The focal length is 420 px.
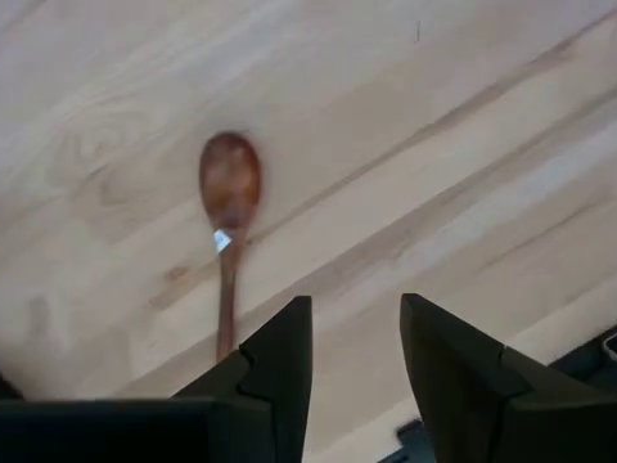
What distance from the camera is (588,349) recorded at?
1.130 feet

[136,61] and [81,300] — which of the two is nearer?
[136,61]

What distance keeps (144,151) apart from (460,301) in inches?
10.10

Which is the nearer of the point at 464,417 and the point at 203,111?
the point at 464,417

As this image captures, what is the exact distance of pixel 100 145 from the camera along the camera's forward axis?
271mm

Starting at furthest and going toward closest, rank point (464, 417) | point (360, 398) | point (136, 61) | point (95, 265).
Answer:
1. point (360, 398)
2. point (95, 265)
3. point (136, 61)
4. point (464, 417)

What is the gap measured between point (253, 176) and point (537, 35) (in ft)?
0.699

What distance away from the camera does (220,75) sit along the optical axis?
266 millimetres

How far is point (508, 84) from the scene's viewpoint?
28.4 cm

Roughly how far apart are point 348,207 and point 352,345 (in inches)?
4.37

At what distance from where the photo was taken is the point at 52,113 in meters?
0.263

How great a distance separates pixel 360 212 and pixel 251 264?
0.087 meters

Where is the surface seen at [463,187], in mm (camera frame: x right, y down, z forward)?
(112, -32, 300)

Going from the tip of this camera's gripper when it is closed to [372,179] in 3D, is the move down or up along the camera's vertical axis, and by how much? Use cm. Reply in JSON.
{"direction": "up", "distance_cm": 5.7}

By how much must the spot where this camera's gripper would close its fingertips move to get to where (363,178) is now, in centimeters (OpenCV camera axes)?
(2.7, -5.8, 18.3)

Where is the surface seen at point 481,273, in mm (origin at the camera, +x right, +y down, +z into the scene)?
(134, 32, 320)

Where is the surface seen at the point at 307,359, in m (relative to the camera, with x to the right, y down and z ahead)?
(0.000, 0.028, 0.090)

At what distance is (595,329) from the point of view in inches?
13.55

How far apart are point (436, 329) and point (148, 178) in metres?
0.244

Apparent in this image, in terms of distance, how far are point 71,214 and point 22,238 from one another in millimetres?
38

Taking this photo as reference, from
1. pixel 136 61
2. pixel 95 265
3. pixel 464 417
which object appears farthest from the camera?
pixel 95 265

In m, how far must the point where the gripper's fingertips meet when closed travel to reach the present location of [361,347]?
0.232

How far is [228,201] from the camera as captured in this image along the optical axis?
27.5 centimetres

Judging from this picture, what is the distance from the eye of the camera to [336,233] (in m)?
0.301

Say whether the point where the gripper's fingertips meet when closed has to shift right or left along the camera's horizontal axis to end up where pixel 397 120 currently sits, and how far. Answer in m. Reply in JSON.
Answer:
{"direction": "right", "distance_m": 0.049}

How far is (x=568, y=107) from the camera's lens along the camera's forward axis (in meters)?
0.291

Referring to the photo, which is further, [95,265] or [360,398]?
[360,398]
